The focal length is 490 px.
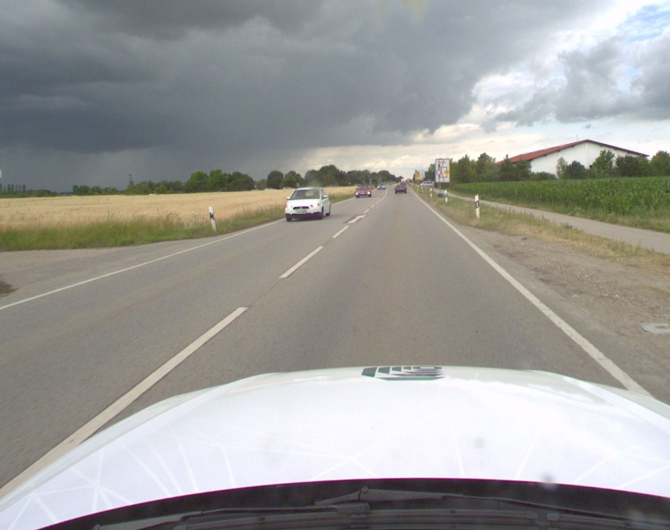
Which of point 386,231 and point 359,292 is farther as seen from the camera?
point 386,231

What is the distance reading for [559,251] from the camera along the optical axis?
945cm

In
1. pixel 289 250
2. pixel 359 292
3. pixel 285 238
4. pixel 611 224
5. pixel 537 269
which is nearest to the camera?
pixel 359 292

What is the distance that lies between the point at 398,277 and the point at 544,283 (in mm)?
2281

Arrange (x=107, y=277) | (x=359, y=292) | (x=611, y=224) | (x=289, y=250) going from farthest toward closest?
(x=611, y=224) > (x=289, y=250) > (x=107, y=277) > (x=359, y=292)

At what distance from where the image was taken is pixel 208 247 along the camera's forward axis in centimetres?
1404

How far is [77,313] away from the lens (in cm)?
700

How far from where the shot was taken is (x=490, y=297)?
6.34 metres

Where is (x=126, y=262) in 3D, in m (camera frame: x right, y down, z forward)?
(-4.74, -0.15, 12.23)

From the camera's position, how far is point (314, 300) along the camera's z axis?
6.69 metres

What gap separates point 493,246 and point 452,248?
100cm

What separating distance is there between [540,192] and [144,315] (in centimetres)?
2970

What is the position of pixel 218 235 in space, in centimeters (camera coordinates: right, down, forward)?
(-394, -108, 1778)

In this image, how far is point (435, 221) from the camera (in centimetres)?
1906

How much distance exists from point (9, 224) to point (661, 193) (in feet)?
86.3

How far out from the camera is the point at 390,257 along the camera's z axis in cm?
999

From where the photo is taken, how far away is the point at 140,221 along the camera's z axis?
18138 millimetres

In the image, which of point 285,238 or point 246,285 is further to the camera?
point 285,238

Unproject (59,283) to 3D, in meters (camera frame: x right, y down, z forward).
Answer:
(-4.86, 0.24, 9.69)

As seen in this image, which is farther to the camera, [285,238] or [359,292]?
[285,238]

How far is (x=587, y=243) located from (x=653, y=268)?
2962mm

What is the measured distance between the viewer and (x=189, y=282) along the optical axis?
858 cm

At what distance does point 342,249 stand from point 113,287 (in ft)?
15.5
